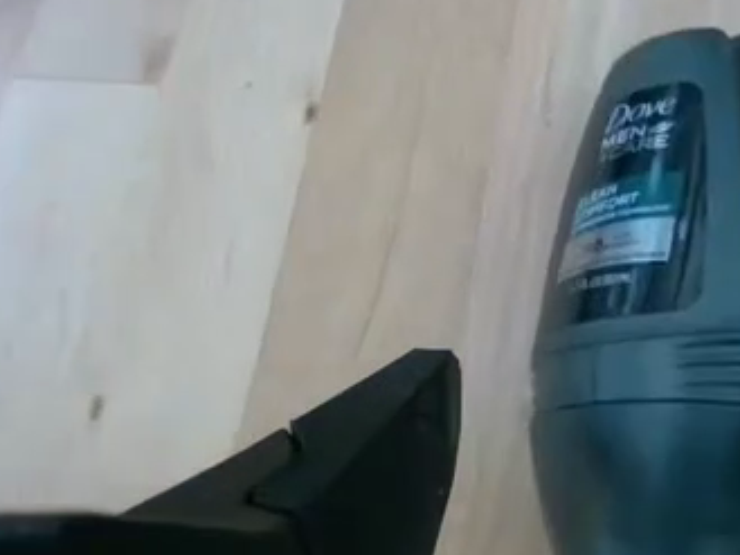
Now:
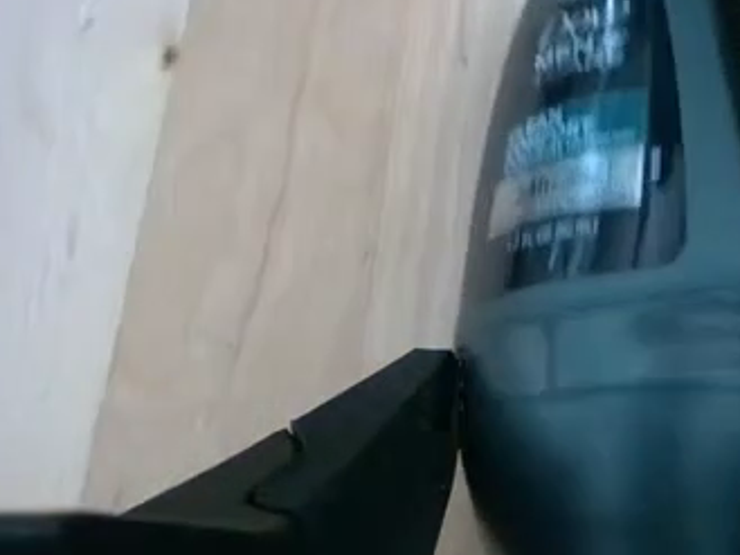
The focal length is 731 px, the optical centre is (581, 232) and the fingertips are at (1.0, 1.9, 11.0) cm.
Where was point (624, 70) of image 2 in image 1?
[666, 154]
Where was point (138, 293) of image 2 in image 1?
[279, 304]
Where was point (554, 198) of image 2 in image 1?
[607, 254]
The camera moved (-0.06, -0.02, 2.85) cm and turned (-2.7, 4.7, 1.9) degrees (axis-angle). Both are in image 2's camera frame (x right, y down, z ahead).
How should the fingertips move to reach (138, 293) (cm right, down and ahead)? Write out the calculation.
Match in image 1: (279, 304)
Lens distortion: small
With the camera's turn undone = (279, 304) rotated by (2.7, -4.7, -1.9) degrees = (210, 283)
Shift in x = 210 - 138 = 72 px
Pixels from centre = 210 - 581 = -371 px
Depth = (focal length * move right - pixels from centre * move ahead) / shift = (731 * (-0.06) - (-371) * 2.85) / 72 = (-43.86 - (-1057.35)) / 72 = 1013.49 / 72 = 14.1 cm
Right of the camera = (x - centre x) * depth / focal length = (138 - 581) * 14.1 / 731 = -8.5 cm
Down from the camera = (y - centre y) * depth / focal length = (293 - 232) * 14.1 / 731 = 1.2 cm
From the fingertips = (right, down, depth) - fingertips = (-8.5, 1.2, 14.1) - (1.0, 1.9, 11.0) = (-9.5, -0.7, 3.1) cm
Between the fingers? no
